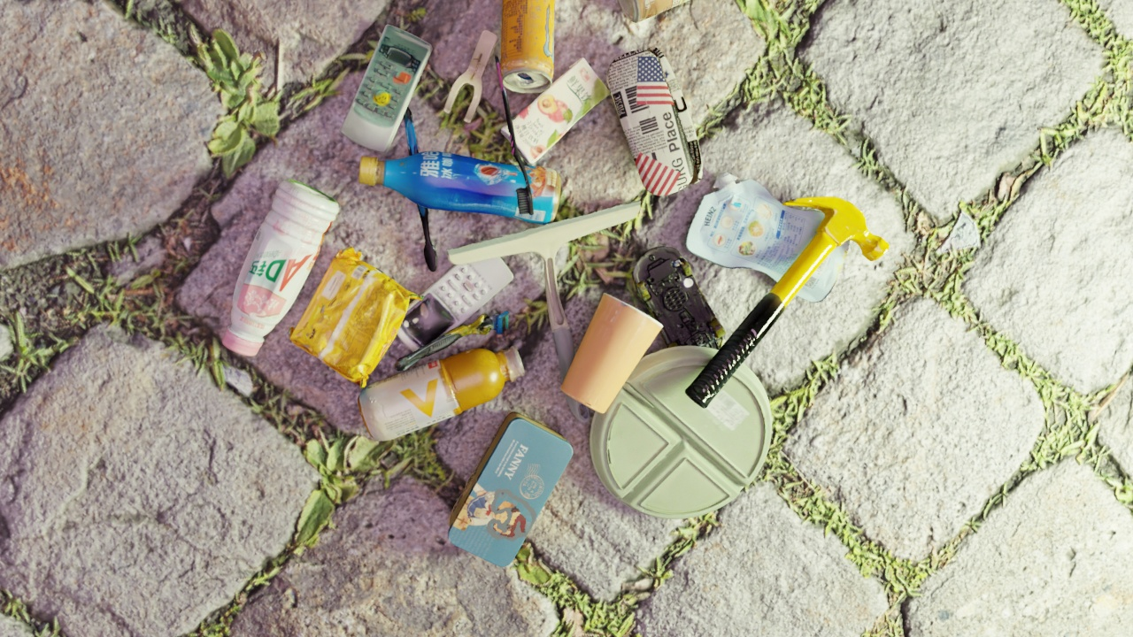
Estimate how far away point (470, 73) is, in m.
0.891
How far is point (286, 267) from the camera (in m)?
0.862
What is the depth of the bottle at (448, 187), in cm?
90.3
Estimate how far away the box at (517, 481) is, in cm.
96.2
